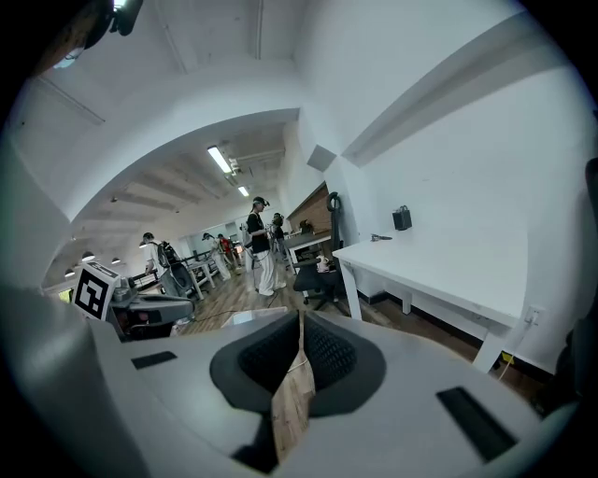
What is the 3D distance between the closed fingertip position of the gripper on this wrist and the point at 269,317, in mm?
20

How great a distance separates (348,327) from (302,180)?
114.36 inches

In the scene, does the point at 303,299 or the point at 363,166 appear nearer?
the point at 363,166

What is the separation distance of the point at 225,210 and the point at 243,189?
3.444ft

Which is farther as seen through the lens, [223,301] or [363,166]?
[223,301]

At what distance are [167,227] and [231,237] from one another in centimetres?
282.5

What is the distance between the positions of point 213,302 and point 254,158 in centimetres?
357.1

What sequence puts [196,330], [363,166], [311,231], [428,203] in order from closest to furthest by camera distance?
1. [428,203]
2. [363,166]
3. [196,330]
4. [311,231]

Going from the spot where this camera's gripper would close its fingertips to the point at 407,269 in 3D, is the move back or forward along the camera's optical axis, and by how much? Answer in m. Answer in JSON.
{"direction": "forward", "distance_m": 0.265}

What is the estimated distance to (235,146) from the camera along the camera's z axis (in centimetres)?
280.3

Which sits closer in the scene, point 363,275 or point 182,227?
point 363,275

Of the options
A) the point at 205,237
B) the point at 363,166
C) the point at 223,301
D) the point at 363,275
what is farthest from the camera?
the point at 205,237

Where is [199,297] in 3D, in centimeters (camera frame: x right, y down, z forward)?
(-241.5, 140.4, 289.0)

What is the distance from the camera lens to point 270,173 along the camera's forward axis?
470.2 centimetres

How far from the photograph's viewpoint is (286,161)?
3.457m

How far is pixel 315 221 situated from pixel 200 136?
2.557 metres

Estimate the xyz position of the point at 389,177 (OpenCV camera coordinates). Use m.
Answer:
(0.699, -0.480, 0.937)

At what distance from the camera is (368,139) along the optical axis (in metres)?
0.947

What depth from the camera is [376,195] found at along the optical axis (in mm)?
1142

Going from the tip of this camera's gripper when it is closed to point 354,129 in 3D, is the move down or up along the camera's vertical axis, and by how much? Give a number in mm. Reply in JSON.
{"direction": "up", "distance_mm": 908}

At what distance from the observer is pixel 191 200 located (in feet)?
14.606

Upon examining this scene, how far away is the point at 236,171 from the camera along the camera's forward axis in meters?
3.502

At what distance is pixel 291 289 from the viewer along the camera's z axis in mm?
2479

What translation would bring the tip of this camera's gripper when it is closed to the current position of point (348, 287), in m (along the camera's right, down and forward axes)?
(0.336, 0.259, 0.769)

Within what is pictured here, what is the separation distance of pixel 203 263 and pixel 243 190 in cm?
286.5

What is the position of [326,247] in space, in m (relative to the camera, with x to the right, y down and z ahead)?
(0.559, 0.166, 2.818)

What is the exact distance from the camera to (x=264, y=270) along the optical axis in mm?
2555
